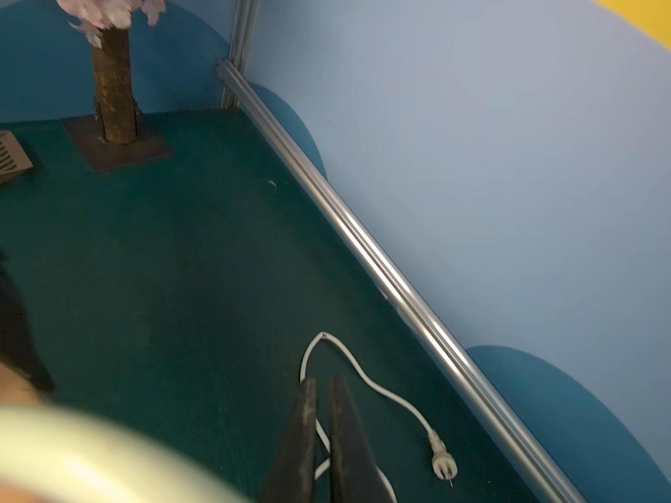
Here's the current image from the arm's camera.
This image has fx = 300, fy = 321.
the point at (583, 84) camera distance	348 mm
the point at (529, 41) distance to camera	364 mm
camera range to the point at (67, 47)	485 mm
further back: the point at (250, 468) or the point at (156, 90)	the point at (156, 90)
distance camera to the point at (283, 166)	745 mm
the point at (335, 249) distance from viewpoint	660 mm
